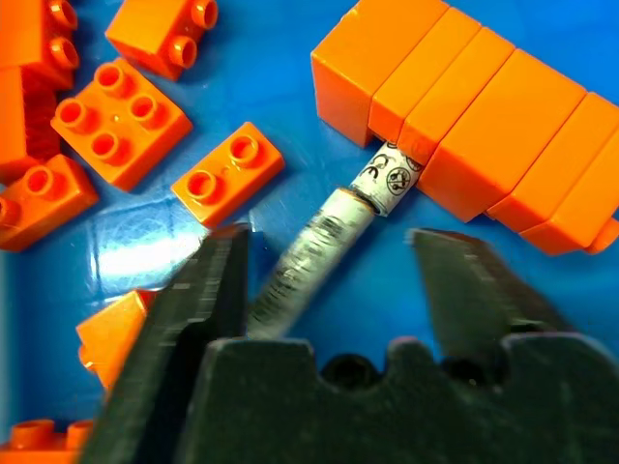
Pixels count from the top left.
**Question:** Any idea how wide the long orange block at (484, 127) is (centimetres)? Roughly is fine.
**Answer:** about 2 cm

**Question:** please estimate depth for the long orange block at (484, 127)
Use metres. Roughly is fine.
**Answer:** about 0.09 m

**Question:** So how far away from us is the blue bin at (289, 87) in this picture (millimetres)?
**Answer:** about 129 mm

